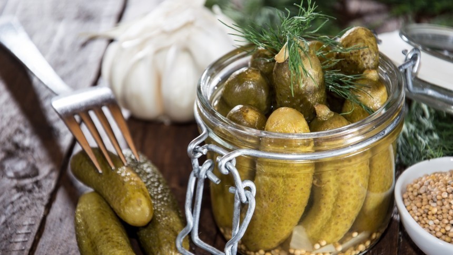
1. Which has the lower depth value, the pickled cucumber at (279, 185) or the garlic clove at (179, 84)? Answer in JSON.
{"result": "pickled cucumber"}
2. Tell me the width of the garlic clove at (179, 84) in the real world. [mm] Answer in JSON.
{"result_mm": 20}
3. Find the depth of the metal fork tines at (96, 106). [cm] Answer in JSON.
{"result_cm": 44.2}
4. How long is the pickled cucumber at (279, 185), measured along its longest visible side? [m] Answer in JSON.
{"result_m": 0.061}
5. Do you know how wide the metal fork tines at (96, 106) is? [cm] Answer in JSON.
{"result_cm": 2.8}
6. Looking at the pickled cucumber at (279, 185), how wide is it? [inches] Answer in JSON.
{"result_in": 0.9}
